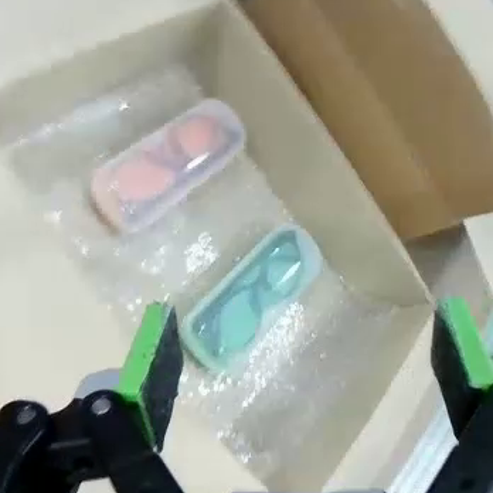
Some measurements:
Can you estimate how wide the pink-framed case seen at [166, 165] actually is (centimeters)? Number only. 6.2
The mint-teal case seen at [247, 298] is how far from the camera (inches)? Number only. 17.1
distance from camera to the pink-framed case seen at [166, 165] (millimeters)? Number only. 443
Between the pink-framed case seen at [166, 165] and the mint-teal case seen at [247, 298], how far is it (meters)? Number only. 0.136
